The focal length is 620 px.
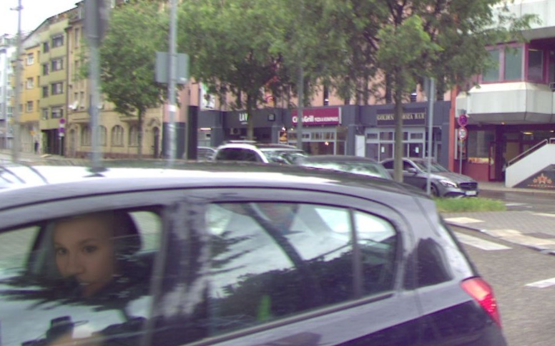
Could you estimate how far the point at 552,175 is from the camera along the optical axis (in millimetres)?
25936

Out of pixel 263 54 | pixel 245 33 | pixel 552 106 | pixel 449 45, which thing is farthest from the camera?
pixel 552 106

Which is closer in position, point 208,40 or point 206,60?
point 208,40

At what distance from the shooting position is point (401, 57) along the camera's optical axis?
47.3 feet

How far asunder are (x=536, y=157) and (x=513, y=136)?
993 cm

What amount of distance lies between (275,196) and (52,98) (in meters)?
79.4

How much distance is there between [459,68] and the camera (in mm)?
16126

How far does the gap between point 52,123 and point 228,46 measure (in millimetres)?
61626

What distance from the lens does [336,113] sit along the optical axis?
1563 inches

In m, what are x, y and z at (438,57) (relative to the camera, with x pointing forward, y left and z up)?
(15.67, -4.19, 2.93)

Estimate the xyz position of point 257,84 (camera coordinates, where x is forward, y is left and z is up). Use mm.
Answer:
(21421, 603, 2894)

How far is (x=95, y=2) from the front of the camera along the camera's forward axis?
22.9 ft

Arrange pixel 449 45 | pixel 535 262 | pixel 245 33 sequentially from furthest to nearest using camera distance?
pixel 245 33 > pixel 449 45 > pixel 535 262

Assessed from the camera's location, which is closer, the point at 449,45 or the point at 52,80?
the point at 449,45

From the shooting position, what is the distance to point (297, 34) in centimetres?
2048

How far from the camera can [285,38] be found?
21.0 m

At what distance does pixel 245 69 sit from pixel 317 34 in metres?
4.34

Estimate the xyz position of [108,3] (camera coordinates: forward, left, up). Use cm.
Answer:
(681, 169, 169)

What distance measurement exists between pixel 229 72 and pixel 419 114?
54.1ft

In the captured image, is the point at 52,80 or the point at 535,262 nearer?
the point at 535,262

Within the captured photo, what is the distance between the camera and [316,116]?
1630 inches

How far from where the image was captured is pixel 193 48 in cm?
2102

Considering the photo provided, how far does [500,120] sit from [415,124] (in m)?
6.49
